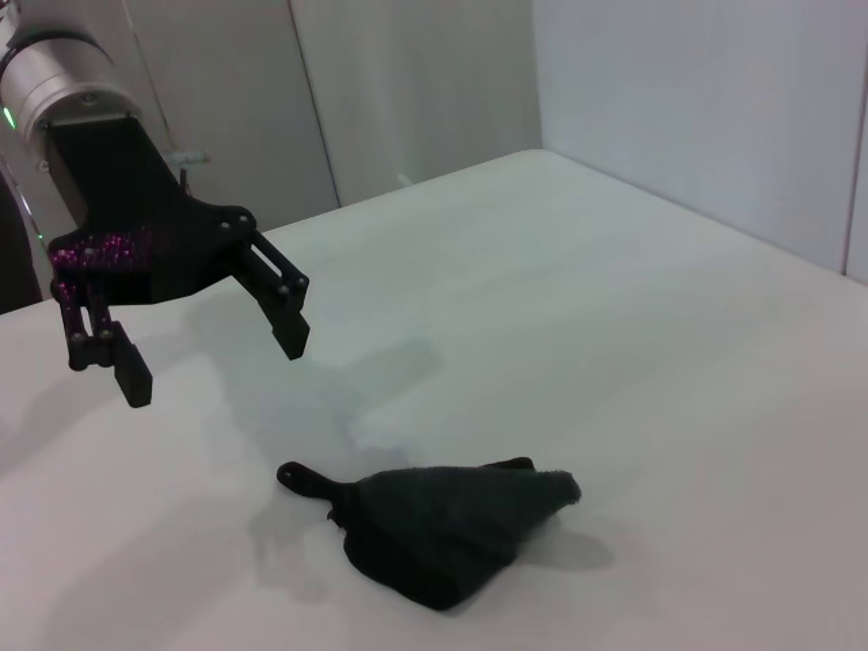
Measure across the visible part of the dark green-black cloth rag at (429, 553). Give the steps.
Physical size ~ 6.3 cm
Endpoints: (428, 468), (431, 607)
Apparent size = sqrt((431 - 428)**2 + (607 - 468)**2) = 139 px
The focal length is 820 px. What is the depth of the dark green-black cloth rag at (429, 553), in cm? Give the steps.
Distance = focal length * physical size / apparent size = 820 * 6.3 / 139 = 37.2 cm
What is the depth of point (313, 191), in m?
2.18
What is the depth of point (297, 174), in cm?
214.0
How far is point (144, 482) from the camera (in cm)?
48.8
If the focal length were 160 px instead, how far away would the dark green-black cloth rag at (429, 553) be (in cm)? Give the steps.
Distance = focal length * physical size / apparent size = 160 * 6.3 / 139 = 7.3 cm
